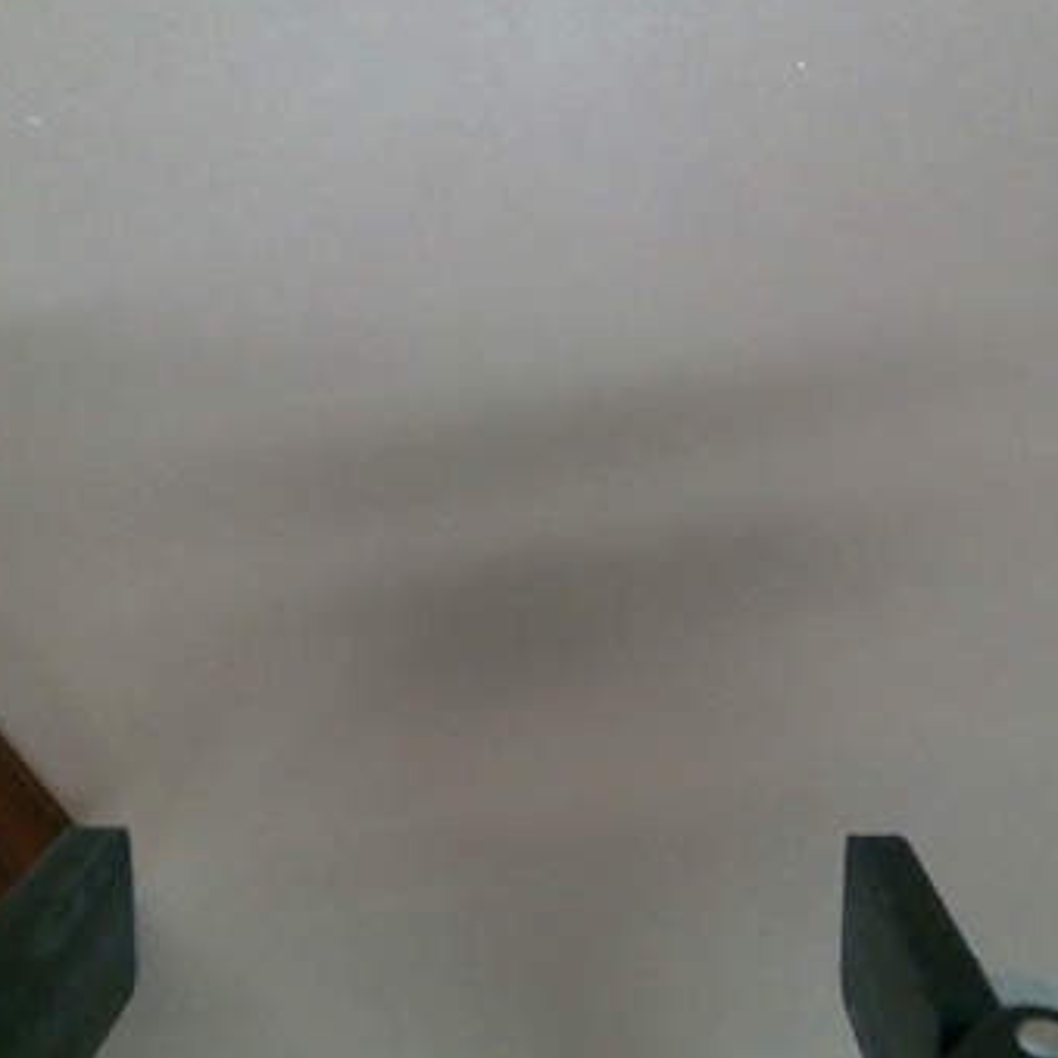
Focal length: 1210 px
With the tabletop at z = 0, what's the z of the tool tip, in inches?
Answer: About 15.6 in
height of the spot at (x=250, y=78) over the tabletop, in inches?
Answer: About 0.0 in
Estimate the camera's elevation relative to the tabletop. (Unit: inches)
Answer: About 21.4 in
